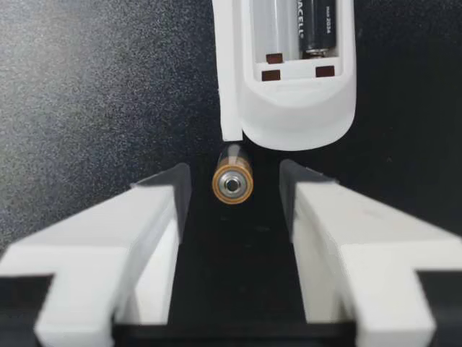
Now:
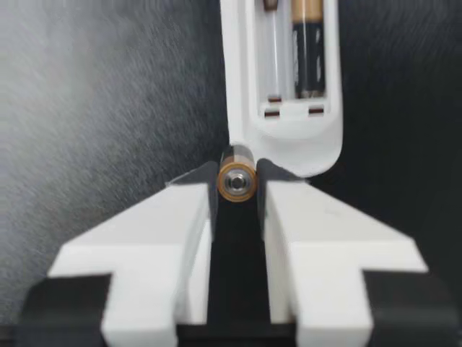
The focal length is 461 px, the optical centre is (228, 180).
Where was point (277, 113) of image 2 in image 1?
[277, 75]
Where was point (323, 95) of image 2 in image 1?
[334, 54]
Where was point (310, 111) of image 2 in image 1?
[318, 72]
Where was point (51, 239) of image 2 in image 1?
[16, 222]
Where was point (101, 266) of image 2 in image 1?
on the gripper
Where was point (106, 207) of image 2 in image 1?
[78, 186]
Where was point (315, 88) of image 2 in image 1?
[324, 46]
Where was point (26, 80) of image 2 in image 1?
out of view
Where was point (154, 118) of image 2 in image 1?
[130, 81]
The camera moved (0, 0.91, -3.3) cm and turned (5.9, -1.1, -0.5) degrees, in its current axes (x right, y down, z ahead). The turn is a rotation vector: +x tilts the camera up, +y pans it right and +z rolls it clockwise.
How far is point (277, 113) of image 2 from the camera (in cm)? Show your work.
Same point in image 1: (277, 75)
Lens distortion: small
Corrected for the turn = (277, 75) rotated by (-5.9, 1.1, 0.5) degrees = (286, 124)
Shift in y = 124 - 113 = 11 px
Pixels from centre = 124 - 180 = -56 px
Depth = (focal length * move down - pixels from centre * move ahead) / shift = (461 * 0.91 - (-56) * (-3.3)) / 11 = (419.51 - 184.8) / 11 = 234.71 / 11 = 21.3 cm
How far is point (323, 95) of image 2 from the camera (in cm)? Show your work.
Same point in image 1: (334, 54)
Lens distortion: small
Corrected for the turn = (334, 54) rotated by (-5.9, 1.1, 0.5) degrees = (342, 104)
Shift in x = 342 - 323 = 19 px
Pixels from centre = 342 - 228 = 114 px
Depth = (focal length * move right - pixels from centre * move ahead) / shift = (461 * 0 - 114 * (-3.3)) / 19 = (0 - (-376.2)) / 19 = 376.2 / 19 = 19.8 cm
